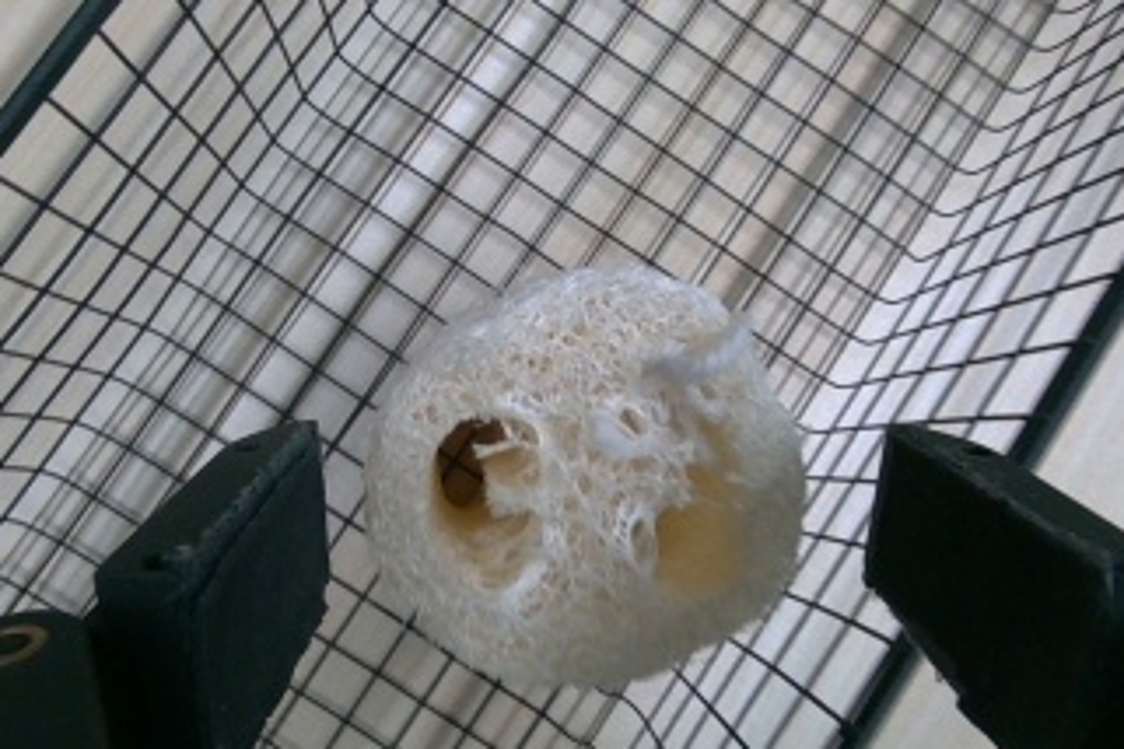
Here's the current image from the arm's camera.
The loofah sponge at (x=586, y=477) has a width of 6 centimetres.
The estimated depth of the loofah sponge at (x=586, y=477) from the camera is 10 centimetres.
